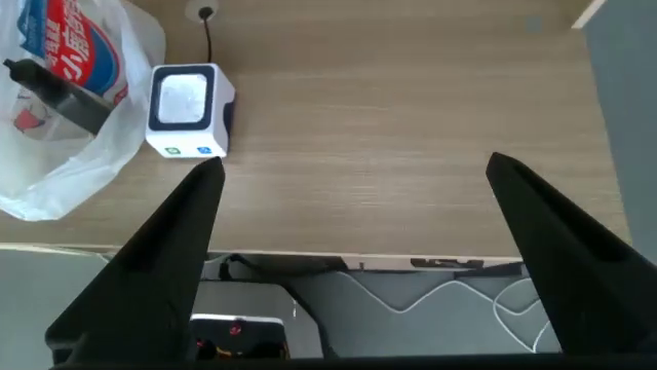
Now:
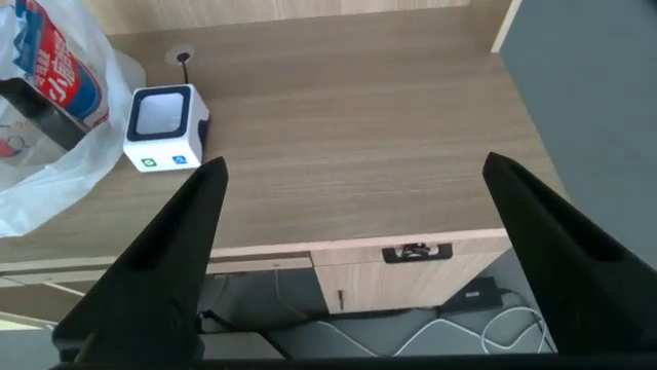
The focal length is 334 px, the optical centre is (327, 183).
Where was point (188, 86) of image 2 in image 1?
[211, 66]
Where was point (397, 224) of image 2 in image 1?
[432, 243]
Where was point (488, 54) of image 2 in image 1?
[568, 30]
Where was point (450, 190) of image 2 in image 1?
[494, 208]
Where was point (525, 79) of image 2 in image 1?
[598, 23]
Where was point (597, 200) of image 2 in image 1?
[651, 176]
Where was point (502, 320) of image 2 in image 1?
[517, 288]
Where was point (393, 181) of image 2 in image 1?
[433, 192]
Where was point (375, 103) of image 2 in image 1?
[421, 92]
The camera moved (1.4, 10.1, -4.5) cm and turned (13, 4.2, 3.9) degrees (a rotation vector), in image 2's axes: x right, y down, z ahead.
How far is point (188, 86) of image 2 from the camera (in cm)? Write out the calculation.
Match in image 1: (211, 66)
Lens distortion: small
Corrected for the turn = (211, 66) rotated by (-13, -4.2, -3.9) degrees = (184, 153)
Parallax in y = 153 - 86 = 67 px
Pixels from centre = 153 - 183 = -30 px
Depth = (focal length * move down - pixels from centre * move ahead) / parallax = (334 * 10.1 - (-30) * (-4.5)) / 67 = (3373.4 - 135) / 67 = 3238.4 / 67 = 48.3 cm
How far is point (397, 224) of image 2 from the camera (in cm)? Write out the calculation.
Match in image 1: (432, 243)
Lens distortion: small
Corrected for the turn = (432, 243) rotated by (-13, -4.2, -3.9) degrees = (418, 317)
Parallax in y = 317 - 224 = 93 px
Pixels from centre = 317 - 183 = 134 px
Depth = (focal length * move down - pixels from centre * move ahead) / parallax = (334 * 10.1 - 134 * (-4.5)) / 93 = (3373.4 - (-603)) / 93 = 3976.4 / 93 = 42.8 cm
